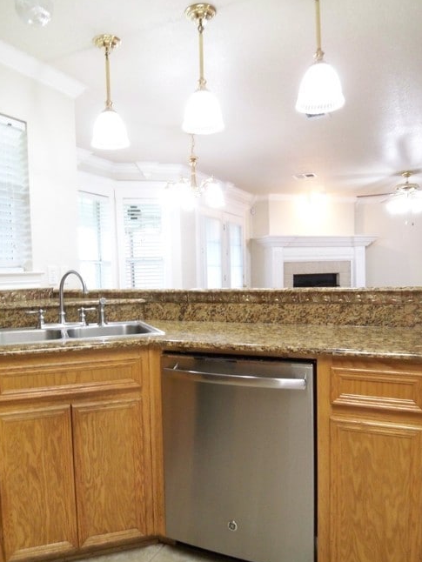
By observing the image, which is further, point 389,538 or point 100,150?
point 100,150

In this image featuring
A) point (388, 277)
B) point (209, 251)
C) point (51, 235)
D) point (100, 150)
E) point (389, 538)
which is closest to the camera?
point (389, 538)

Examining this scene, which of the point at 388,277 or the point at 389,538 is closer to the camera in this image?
the point at 389,538

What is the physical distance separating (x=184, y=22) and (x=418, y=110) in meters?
2.23

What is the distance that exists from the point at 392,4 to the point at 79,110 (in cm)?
216

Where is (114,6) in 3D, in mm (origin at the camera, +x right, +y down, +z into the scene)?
(-444, -1254, 1941)

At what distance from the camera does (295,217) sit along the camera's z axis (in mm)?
6694

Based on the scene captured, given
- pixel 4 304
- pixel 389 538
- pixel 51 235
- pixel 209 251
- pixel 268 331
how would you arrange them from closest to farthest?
pixel 389 538, pixel 268 331, pixel 4 304, pixel 51 235, pixel 209 251

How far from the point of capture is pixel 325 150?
4.34 metres

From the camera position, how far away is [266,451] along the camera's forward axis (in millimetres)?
1507

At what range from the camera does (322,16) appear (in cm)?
212

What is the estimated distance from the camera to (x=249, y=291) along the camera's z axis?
2.15 m

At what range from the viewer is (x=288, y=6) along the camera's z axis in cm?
201

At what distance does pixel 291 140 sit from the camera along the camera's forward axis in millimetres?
4012

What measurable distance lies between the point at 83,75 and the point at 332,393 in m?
2.38

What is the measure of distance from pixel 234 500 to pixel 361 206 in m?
6.30

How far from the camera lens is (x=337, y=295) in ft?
6.54

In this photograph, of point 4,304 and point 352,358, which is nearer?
point 352,358

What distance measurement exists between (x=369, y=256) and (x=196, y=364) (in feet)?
20.0

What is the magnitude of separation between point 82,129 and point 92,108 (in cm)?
47

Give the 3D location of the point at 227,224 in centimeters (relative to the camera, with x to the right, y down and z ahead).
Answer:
(23, -79, 591)

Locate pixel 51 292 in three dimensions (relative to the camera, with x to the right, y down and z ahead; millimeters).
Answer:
(-982, 74, 2511)

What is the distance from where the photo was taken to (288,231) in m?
6.64
